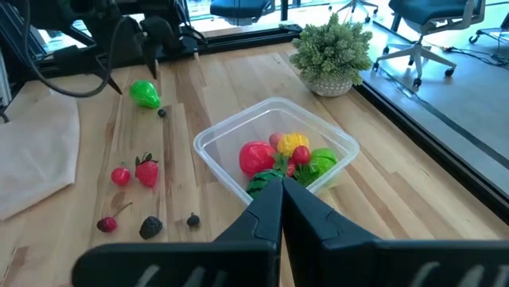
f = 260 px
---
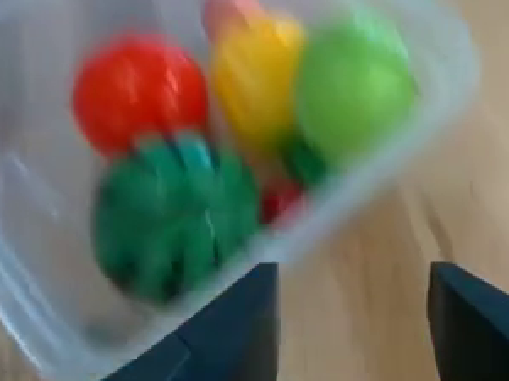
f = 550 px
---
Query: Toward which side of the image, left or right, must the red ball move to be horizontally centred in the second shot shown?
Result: right
